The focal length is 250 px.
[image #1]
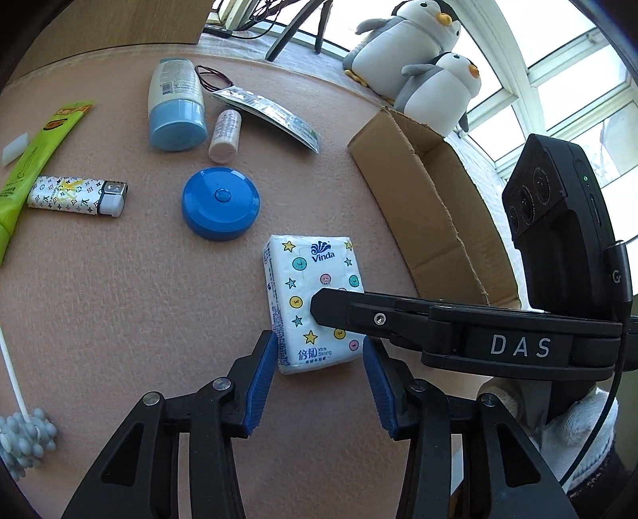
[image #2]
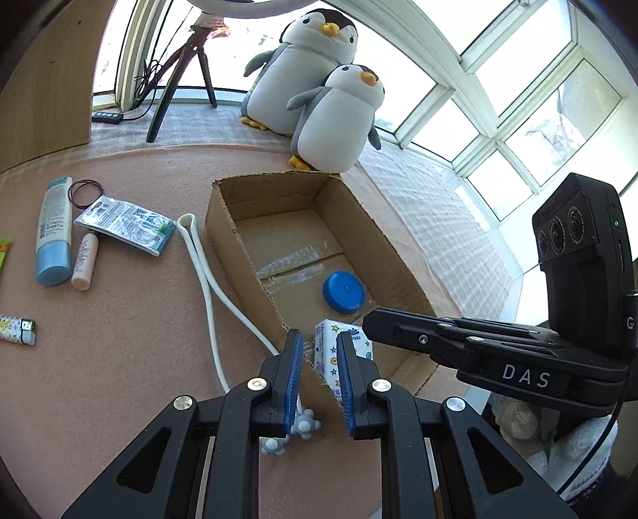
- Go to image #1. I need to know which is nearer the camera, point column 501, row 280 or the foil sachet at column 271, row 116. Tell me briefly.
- The foil sachet at column 271, row 116, it seems.
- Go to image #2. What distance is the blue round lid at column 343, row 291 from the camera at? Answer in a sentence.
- It's roughly 0.273 m from the lens.
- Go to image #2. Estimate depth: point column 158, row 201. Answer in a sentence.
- I'd estimate 0.230 m.
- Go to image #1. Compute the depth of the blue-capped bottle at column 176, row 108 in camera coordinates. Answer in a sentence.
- It's roughly 0.119 m from the lens.
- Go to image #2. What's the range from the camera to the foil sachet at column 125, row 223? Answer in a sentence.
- The foil sachet at column 125, row 223 sits about 0.182 m away.
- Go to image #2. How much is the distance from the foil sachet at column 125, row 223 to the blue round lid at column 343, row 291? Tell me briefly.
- Around 0.245 m, point to point.
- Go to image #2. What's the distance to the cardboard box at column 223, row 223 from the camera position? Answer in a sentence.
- The depth is 0.196 m.
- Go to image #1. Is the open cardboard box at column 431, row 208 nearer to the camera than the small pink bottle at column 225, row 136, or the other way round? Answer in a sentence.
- That would be the small pink bottle.
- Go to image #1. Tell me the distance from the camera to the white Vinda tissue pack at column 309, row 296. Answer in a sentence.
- It's about 0.131 m away.
